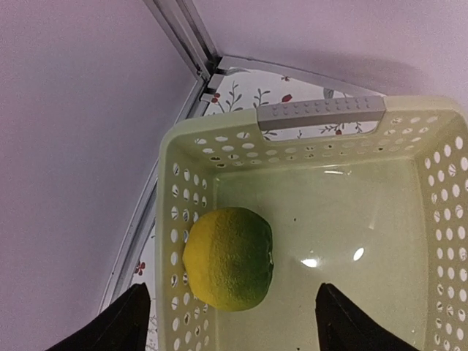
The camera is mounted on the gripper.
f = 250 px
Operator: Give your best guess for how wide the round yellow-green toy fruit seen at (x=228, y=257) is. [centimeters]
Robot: 5.7
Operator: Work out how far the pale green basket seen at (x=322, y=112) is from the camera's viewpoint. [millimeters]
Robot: 136
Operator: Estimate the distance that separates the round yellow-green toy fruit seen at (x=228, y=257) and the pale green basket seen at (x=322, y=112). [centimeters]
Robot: 10.1
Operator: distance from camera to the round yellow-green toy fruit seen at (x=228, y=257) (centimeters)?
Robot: 14.1
